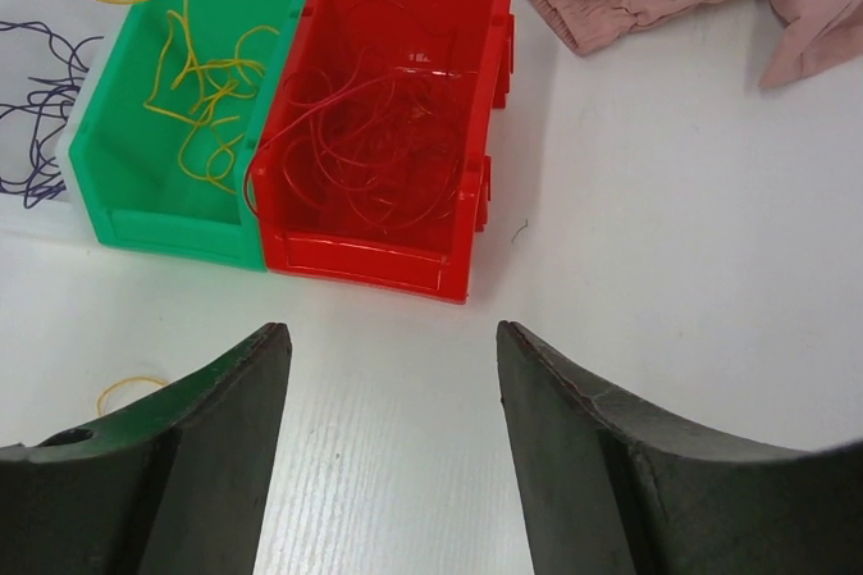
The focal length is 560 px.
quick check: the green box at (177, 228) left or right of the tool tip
left

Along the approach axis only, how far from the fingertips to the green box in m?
0.148m

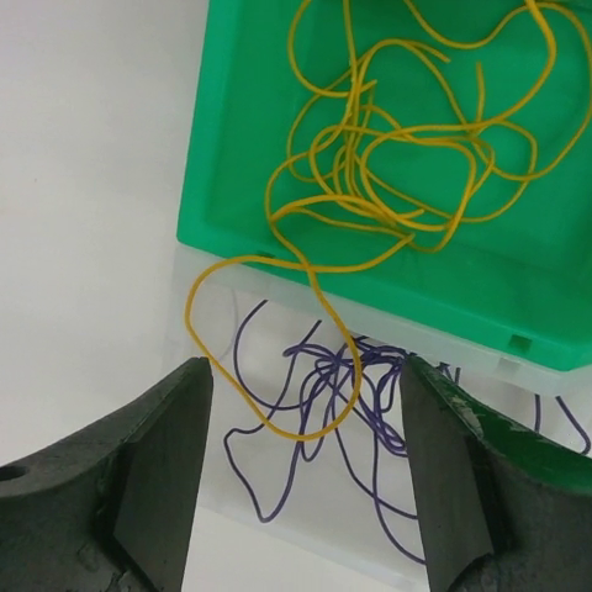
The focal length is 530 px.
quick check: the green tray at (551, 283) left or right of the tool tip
right

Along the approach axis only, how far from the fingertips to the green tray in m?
0.059m

